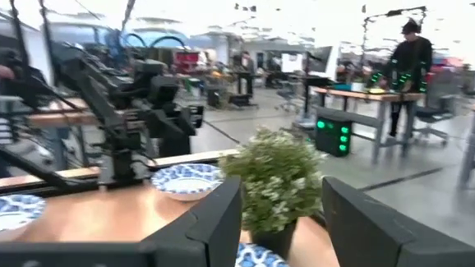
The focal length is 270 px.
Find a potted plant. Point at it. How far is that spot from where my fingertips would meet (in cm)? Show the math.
Where the fingertips would meet: at (278, 193), depth ~ 10.9 cm
Potted plant: at (274, 163), depth ~ 37.0 cm
Forward = object depth - fingertip depth = 37.0 - 10.9 = 26.1 cm
Right of the fingertips ~ 2.0 cm
Down from the fingertips ~ 0.3 cm
Distance = sqrt(forward**2 + right**2 + down**2) = sqrt(26.1**2 + 2.0**2 + 0.3**2) = 26.2 cm
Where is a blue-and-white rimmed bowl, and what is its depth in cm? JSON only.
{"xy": [16, 209], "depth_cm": 53.3}
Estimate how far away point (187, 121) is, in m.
0.571
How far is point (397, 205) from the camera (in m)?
2.384
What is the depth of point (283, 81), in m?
5.344
